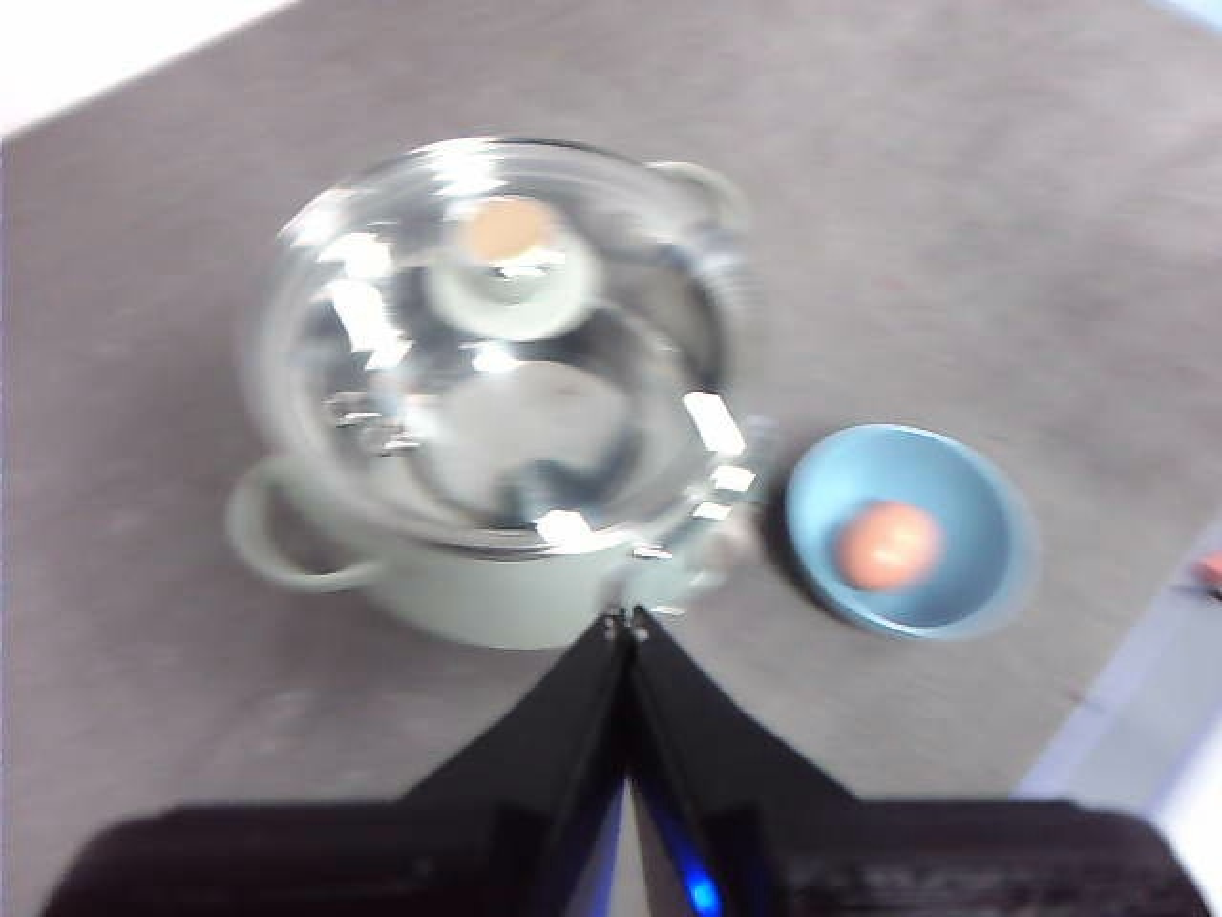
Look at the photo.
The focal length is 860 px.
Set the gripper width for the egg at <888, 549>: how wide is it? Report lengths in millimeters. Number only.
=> 56
